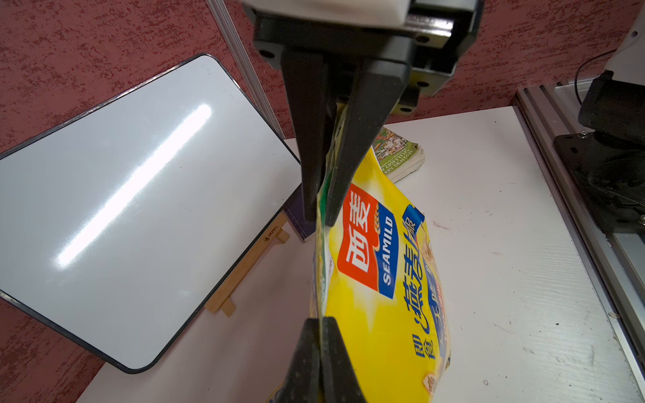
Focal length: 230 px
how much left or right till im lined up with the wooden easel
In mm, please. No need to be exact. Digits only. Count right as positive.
-159

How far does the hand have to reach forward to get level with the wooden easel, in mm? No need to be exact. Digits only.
191

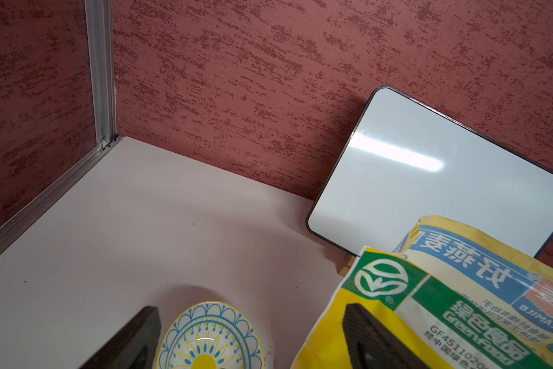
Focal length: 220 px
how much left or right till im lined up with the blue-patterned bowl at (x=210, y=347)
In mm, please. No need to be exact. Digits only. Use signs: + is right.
-55

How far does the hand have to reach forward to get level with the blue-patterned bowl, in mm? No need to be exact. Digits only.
105

